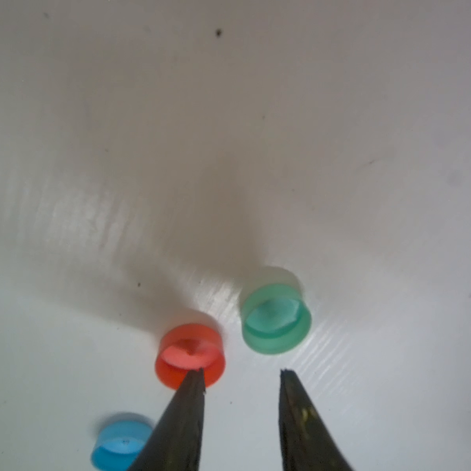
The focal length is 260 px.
On the horizontal interval spanning the centers of the red cap located at 192,343 and the green cap located at 275,315, which end, right or left, is the red cap located at 192,343 at?
Answer:
left
Reading across the image the way English is read, which one comes earlier, the red cap located at 192,343 or the green cap located at 275,315?
Answer:
the red cap
